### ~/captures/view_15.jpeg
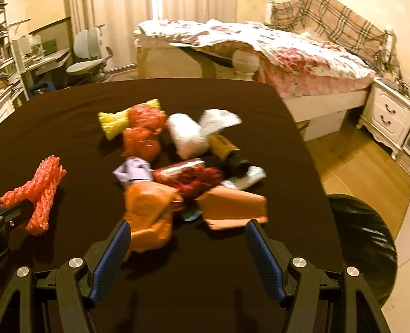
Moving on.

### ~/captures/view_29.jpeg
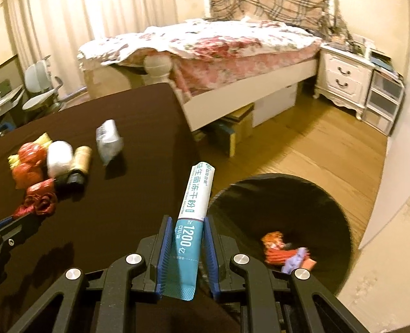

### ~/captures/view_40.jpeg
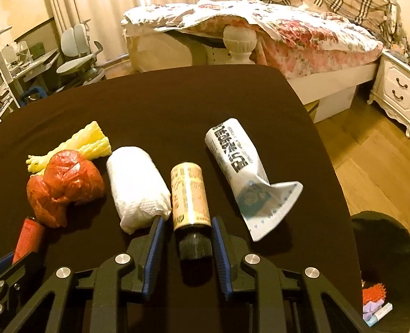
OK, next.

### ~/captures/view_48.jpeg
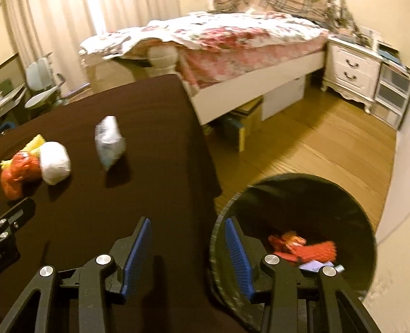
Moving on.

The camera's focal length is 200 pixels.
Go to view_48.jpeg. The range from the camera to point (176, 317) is 3.7 inches.
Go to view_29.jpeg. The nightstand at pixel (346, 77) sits 50.0 inches from the camera.
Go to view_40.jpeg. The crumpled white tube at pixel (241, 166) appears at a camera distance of 5.1 inches.
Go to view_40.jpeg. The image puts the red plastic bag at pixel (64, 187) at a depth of 4.8 inches.
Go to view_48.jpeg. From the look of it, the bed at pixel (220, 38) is 25.1 inches from the camera.
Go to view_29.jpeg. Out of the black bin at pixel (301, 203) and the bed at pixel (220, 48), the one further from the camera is the bed.
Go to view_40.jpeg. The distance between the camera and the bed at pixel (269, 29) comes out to 17.0 inches.
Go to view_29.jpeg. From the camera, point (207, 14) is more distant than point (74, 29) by 23.4 inches.
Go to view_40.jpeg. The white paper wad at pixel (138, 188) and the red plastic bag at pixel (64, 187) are 2.6 inches apart.
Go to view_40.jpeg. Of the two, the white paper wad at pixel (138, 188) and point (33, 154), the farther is point (33, 154).
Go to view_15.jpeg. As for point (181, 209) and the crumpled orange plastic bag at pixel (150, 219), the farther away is point (181, 209).
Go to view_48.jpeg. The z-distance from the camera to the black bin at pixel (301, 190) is 12.7 inches.
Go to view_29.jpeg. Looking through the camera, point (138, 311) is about 4.3 inches away.
